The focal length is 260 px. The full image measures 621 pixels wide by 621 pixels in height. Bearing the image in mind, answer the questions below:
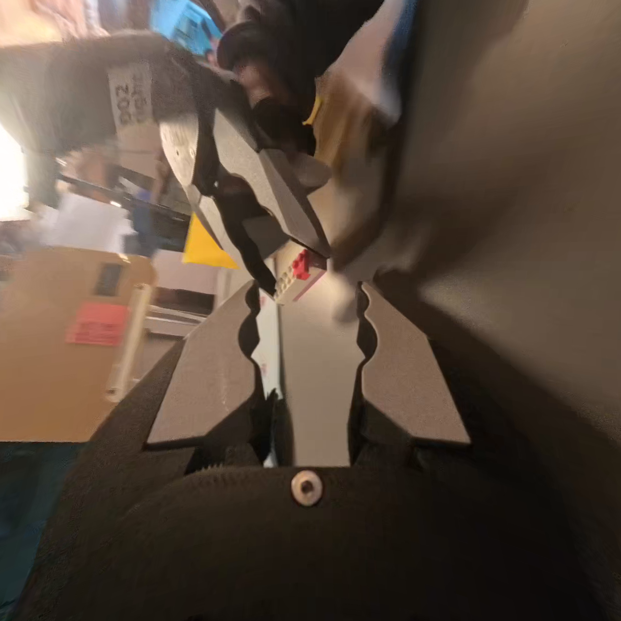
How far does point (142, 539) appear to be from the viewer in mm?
43

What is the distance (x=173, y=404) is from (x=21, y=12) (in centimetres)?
703.2

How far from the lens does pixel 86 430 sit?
0.423 meters

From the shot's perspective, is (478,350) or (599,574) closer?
(599,574)

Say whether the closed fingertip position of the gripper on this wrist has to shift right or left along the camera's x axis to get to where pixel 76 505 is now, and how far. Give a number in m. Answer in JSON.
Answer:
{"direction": "left", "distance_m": 0.046}

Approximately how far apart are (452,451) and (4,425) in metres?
0.629

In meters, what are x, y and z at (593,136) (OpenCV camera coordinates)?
(0.087, -0.053, 0.079)

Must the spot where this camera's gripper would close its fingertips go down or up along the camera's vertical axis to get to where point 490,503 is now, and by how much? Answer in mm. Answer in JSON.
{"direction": "down", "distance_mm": 53}

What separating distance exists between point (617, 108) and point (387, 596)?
0.133 m

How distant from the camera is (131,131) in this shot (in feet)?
0.587

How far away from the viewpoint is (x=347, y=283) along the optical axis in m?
0.180

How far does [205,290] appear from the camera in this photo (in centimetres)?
447.9

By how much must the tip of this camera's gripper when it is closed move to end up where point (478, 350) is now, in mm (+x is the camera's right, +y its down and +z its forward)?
(62, 30, -56)

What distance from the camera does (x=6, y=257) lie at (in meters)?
2.323

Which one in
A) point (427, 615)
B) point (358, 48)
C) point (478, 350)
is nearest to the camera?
point (427, 615)

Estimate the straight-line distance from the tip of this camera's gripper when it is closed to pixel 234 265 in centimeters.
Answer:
31.3

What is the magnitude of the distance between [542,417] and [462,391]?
2.7 centimetres

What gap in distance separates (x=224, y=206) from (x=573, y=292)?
19.3 cm

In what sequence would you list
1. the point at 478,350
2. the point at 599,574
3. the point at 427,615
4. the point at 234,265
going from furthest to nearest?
1. the point at 234,265
2. the point at 478,350
3. the point at 599,574
4. the point at 427,615

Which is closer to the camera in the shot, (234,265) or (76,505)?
(76,505)

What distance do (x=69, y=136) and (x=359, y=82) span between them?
0.711 feet

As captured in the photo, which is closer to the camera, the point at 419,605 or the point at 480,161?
the point at 419,605

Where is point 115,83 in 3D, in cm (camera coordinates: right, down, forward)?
(-11.3, -13.1, 15.1)

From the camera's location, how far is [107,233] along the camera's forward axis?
16.060 ft

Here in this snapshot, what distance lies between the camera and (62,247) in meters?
0.505

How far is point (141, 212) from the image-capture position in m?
2.110

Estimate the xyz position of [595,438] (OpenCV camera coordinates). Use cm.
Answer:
(7.3, 3.3, 6.7)
